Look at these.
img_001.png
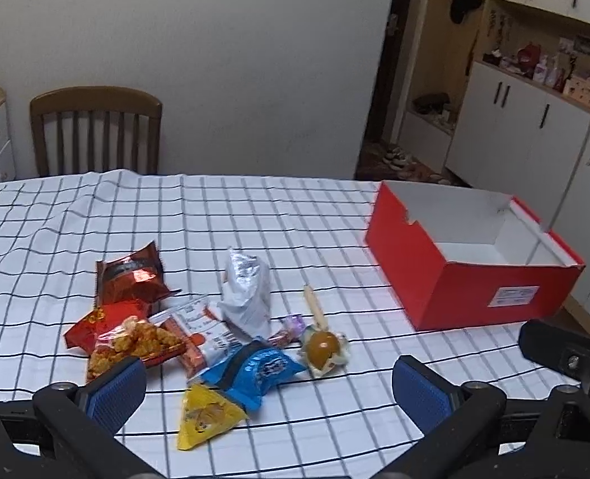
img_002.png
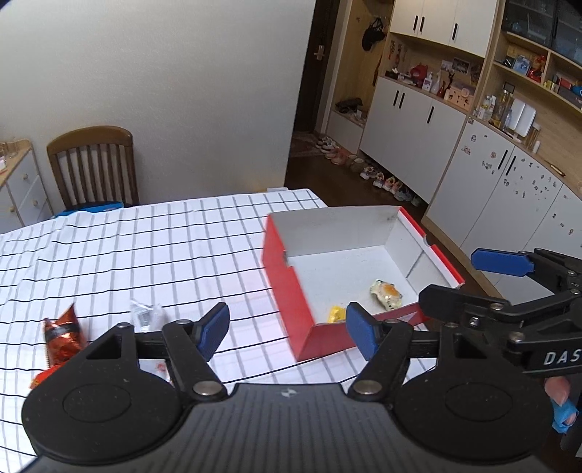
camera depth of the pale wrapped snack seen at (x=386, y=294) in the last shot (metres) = 0.397
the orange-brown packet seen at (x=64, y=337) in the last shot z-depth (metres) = 0.235
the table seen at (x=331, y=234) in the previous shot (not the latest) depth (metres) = 0.605
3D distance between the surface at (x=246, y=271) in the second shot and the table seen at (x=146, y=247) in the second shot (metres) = 0.185
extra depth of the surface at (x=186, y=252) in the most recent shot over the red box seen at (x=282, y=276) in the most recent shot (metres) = 0.090
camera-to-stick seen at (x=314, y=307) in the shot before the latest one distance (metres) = 0.456
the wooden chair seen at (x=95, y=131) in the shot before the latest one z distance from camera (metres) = 1.107
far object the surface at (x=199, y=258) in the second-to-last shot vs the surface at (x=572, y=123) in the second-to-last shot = surface at (x=572, y=123) in the second-to-last shot
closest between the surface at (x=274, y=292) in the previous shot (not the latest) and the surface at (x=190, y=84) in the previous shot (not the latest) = surface at (x=274, y=292) in the previous shot (not the latest)
